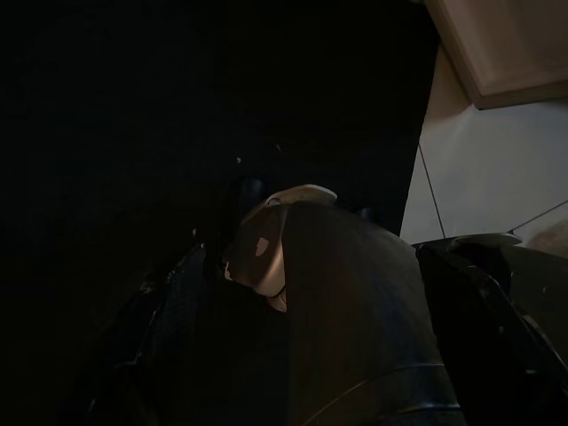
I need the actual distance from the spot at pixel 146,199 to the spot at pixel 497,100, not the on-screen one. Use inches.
~24.1 inches
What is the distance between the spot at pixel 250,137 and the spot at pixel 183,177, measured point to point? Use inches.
~5.1 inches
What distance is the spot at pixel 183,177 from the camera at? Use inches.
~23.1 inches
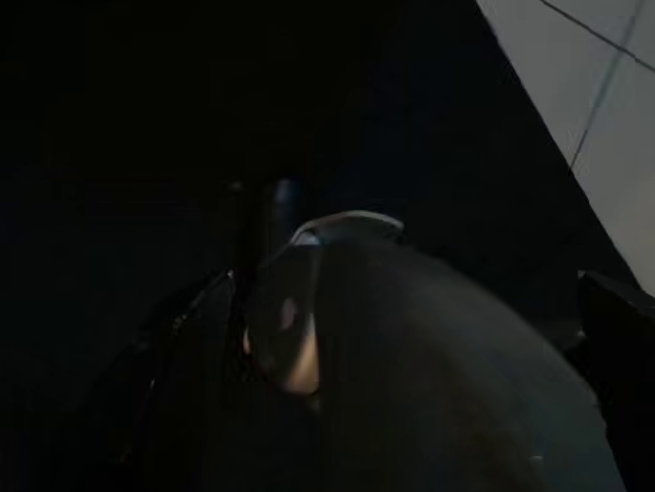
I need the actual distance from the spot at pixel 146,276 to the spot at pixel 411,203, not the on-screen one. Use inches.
~11.5 inches
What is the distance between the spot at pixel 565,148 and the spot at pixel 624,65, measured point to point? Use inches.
~5.9 inches
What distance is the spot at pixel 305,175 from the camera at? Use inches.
~24.4 inches
